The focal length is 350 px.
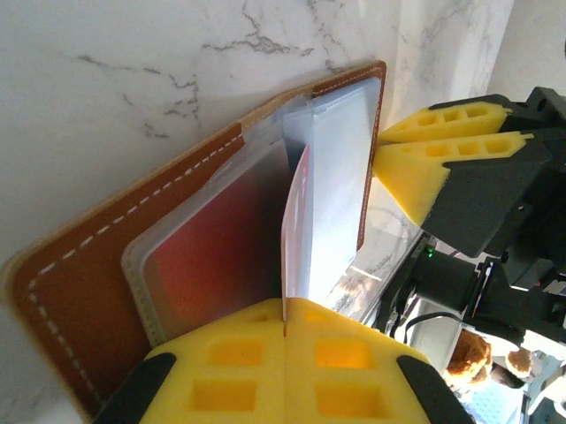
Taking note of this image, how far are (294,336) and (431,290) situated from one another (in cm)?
37.1

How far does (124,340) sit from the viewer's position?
0.07m

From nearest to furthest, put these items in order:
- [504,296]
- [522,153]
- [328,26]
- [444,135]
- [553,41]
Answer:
[328,26] < [522,153] < [444,135] < [504,296] < [553,41]

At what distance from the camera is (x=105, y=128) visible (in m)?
0.07

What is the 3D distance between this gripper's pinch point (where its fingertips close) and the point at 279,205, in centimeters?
3.4

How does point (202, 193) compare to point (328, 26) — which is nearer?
point (202, 193)

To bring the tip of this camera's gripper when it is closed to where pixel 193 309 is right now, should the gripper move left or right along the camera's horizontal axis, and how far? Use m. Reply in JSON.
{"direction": "left", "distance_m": 0.023}

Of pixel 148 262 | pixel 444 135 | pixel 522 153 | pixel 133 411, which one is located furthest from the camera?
pixel 444 135

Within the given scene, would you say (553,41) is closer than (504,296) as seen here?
No

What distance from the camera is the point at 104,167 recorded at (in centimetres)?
6.8

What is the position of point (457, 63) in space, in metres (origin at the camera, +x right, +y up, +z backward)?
(0.149, 0.125, -0.291)

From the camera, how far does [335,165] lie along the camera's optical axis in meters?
0.14

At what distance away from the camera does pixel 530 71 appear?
1.724 feet

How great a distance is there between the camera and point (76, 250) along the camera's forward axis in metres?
0.06

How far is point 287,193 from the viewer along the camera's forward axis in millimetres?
112

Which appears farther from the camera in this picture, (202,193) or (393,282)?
(393,282)

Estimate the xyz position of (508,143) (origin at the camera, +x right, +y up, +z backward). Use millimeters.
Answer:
(97, 29, -146)

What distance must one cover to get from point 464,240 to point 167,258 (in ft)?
0.47

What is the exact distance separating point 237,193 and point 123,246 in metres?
0.03

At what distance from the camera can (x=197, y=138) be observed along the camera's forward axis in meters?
0.09

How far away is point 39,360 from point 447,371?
0.83 m

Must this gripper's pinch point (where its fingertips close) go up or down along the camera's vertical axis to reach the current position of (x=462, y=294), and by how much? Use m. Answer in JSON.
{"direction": "down", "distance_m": 0.062}

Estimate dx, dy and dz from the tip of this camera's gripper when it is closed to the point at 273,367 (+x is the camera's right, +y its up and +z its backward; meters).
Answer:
(-0.002, 0.002, 0.036)

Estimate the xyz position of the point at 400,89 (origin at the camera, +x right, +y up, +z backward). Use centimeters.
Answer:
(6.6, 6.8, -19.3)

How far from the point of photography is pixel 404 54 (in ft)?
0.60

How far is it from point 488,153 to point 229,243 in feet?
0.41

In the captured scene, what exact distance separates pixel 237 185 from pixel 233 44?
35mm
